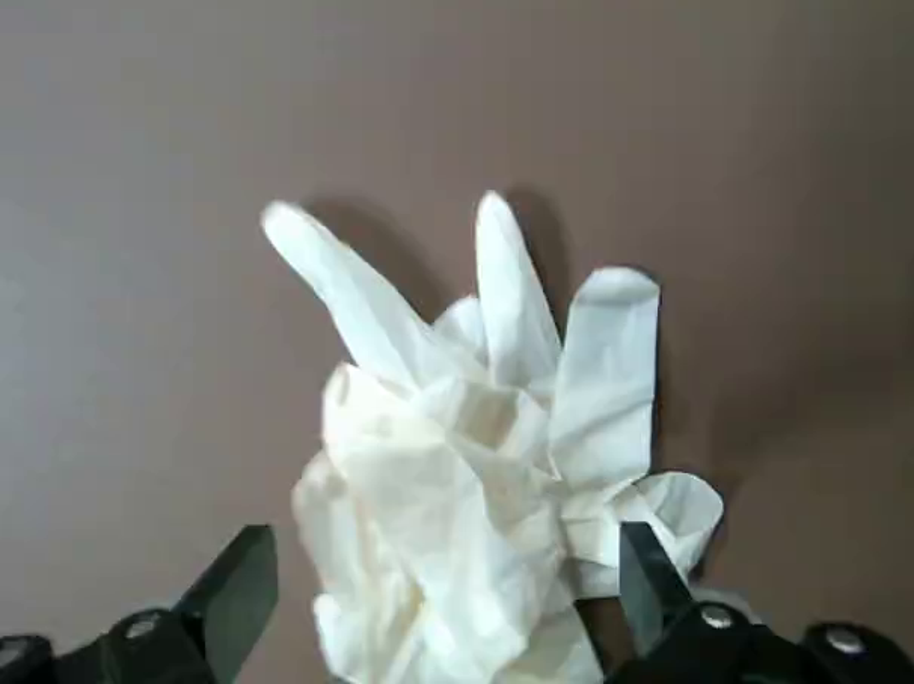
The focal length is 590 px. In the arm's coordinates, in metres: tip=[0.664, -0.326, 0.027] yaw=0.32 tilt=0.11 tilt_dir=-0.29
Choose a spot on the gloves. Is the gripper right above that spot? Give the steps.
Gloves: pixel (468, 472)
Spot straight below the gripper: (452, 529)
Offset right in the picture: about 0.004 m
Offset up in the picture: about 0.016 m
Picture right, in the arm's axes = (cos(yaw), sin(yaw)) = (cos(0.32), sin(0.32)) = (0.949, 0.315)
Picture up, in the arm's axes = (-sin(yaw), cos(yaw)) = (-0.315, 0.949)
Move = offset right * picture right + offset up * picture up = 0.004 * (0.949, 0.315) + 0.016 * (-0.315, 0.949) = (-0.001, 0.016) m
Goal = tip + move = (0.664, -0.326) + (-0.001, 0.016) = (0.663, -0.310) m
Distance to move = sqrt((-0.001)^2 + 0.016^2) = 0.016 m
Lined up (within 0.02 m)? 0.016 < 0.02, so yes
